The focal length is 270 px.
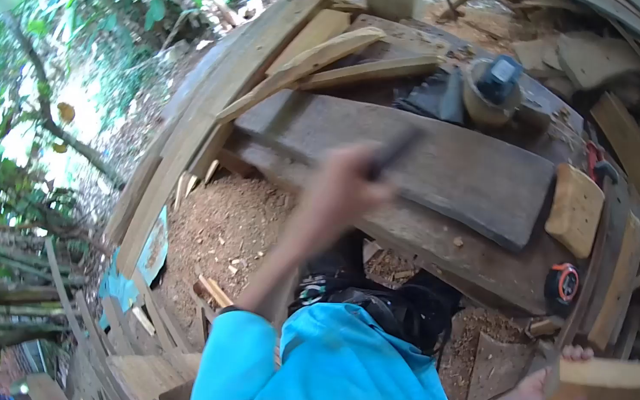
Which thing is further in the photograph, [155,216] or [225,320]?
[155,216]

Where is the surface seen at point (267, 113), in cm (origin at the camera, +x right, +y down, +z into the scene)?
(-9.1, -14.9, 43.6)

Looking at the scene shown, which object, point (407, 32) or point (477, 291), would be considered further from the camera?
point (407, 32)

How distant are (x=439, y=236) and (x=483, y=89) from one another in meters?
0.23

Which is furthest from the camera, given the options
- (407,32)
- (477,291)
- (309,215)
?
(407,32)

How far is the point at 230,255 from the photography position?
1.26 metres

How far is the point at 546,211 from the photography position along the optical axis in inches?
12.50

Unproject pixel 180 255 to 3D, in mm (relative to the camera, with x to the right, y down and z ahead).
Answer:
(-813, 323, 1364)

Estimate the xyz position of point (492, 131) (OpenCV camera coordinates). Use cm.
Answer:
(30.0, -11.9, 38.1)

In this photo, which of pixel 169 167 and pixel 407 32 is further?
pixel 407 32

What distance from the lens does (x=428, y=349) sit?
462mm

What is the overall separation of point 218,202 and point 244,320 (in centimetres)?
122.6

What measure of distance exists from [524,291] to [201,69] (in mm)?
788

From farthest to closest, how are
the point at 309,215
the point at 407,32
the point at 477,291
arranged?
the point at 407,32, the point at 477,291, the point at 309,215

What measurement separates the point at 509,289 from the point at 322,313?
1.017 feet

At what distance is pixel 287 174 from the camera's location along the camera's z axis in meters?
0.43

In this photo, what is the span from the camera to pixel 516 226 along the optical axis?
31.2 cm

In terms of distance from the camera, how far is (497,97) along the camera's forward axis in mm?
304

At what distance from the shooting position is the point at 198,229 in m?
1.38

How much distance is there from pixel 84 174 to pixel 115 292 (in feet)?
23.10

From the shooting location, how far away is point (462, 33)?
1.45 m

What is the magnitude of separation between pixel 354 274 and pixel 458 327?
30.48 inches

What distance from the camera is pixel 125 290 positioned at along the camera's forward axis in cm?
162.9
